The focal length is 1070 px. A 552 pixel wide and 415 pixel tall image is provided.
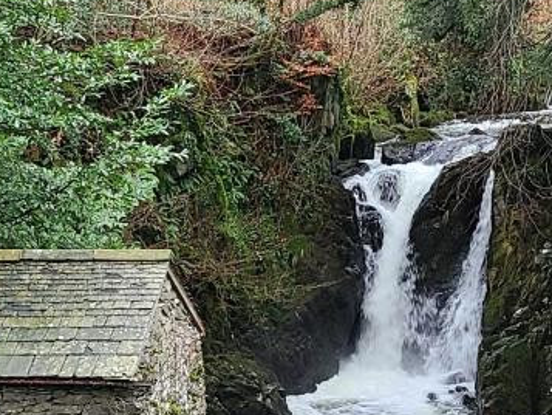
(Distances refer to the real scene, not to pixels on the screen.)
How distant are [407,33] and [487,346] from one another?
463 centimetres

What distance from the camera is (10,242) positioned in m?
9.44

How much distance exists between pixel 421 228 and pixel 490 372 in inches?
111

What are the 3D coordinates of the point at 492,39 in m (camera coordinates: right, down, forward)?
(2.46, -1.91, 12.21)

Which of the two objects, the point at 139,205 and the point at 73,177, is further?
the point at 139,205

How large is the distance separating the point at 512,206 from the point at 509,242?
0.49 meters

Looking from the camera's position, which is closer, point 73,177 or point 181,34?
point 73,177

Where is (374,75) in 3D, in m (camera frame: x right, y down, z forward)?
(1.75, -2.34, 18.96)

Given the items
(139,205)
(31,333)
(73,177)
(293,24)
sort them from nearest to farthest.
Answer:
(31,333)
(73,177)
(139,205)
(293,24)

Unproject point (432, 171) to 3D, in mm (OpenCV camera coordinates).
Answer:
(2419, -571, 16778)

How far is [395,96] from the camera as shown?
1997 cm

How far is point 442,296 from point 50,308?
898 centimetres

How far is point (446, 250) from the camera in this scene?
16167mm

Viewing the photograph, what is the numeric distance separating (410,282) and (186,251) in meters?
4.05

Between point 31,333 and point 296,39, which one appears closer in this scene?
point 31,333

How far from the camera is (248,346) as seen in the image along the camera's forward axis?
14774 mm

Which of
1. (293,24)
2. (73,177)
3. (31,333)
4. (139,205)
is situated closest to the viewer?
(31,333)

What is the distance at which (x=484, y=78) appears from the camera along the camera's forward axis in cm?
1354

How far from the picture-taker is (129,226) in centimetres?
1265

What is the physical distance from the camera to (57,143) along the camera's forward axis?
39.9ft

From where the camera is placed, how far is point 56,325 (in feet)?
25.9

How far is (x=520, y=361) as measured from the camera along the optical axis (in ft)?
46.6

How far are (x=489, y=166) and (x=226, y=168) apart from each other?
3.95m
